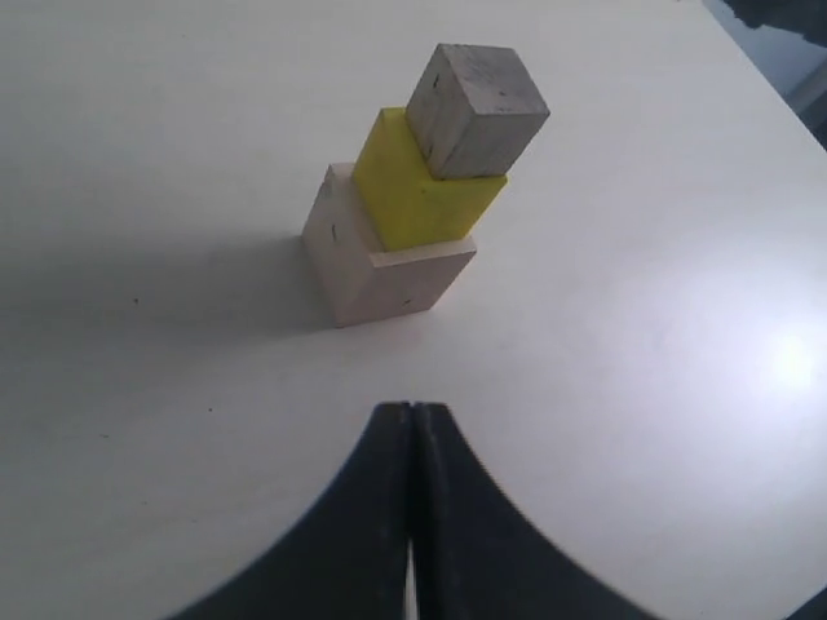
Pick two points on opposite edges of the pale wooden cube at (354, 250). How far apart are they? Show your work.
Physical span ≈ 10.8 cm
Edges: (306, 221), (436, 301)
Apparent span = sqrt((436 - 306)^2 + (301 - 221)^2) = 153 px
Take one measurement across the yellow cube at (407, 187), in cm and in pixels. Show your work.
Physical span ≈ 8.2 cm
Edges: (360, 156), (469, 229)
Apparent span = sqrt((469 - 360)^2 + (229 - 156)^2) = 131 px
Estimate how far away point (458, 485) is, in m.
0.09
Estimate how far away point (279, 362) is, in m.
0.41
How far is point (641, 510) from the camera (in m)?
0.45
